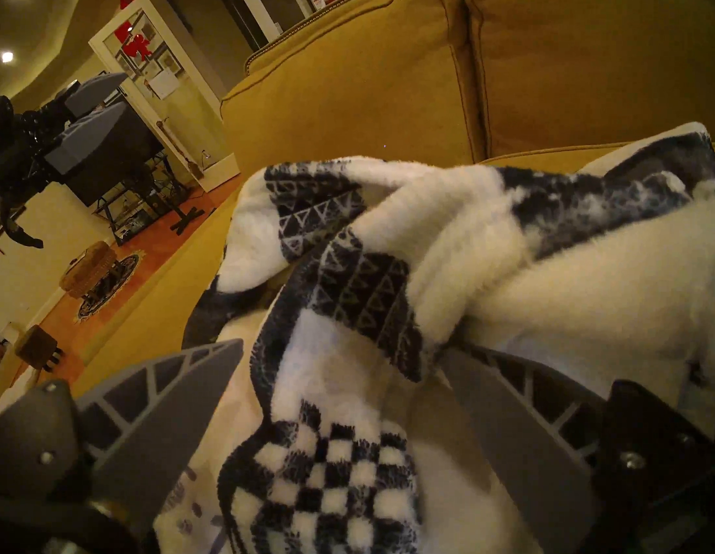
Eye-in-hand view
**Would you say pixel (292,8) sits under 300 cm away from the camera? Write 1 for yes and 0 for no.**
1

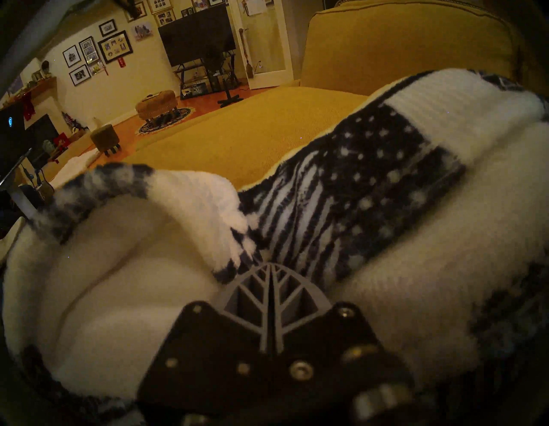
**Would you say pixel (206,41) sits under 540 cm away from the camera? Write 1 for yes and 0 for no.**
1

